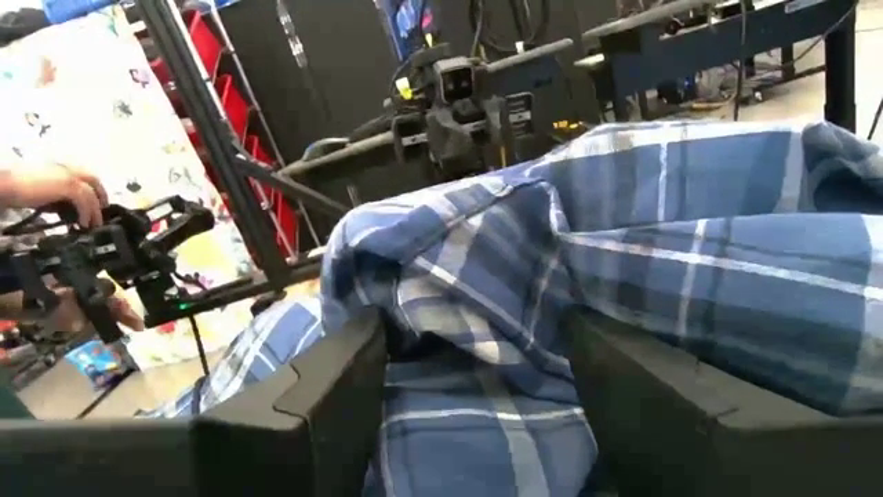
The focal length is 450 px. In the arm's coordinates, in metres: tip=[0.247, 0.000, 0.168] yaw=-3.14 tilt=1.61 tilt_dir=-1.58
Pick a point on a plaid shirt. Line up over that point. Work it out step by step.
Plaid shirt: at (475, 373)
Going straight down, the gripper lands at: (480, 323)
Offset right in the picture ≈ -0.004 m
Offset up in the picture ≈ -0.009 m
Picture right, in the arm's axes = (cos(yaw), sin(yaw)) = (cos(-3.14), sin(-3.14)) = (-1.000, -0.002)
Picture up, in the arm's axes = (-sin(yaw), cos(yaw)) = (0.002, -1.000)
Move = offset right · picture right + offset up · picture up = -0.004 · (-1.000, -0.002) + (-0.009) · (0.002, -1.000) = (0.004, 0.009) m
Target = tip + move = (0.247, 0.000) + (0.004, 0.009) = (0.251, 0.009) m
Length of the move = √(0.004² + 0.009²) = 0.010 m
Already lined up (within 0.02 m)? 0.010 < 0.02, so yes
